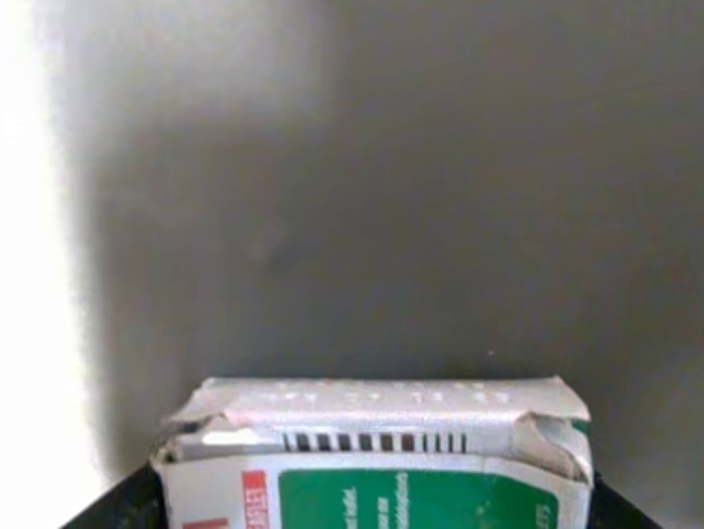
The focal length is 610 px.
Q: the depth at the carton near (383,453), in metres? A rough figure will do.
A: The carton near (383,453) sits about 0.07 m away.
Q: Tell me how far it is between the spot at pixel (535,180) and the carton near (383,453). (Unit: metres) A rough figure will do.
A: I'd say 0.04 m.
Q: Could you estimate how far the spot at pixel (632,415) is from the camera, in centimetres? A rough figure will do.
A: Roughly 9 cm.
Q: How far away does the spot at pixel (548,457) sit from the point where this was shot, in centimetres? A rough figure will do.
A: Its depth is about 7 cm.
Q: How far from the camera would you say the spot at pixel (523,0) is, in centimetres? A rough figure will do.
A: Roughly 8 cm from the viewpoint.
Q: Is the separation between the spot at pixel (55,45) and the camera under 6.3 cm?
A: No.
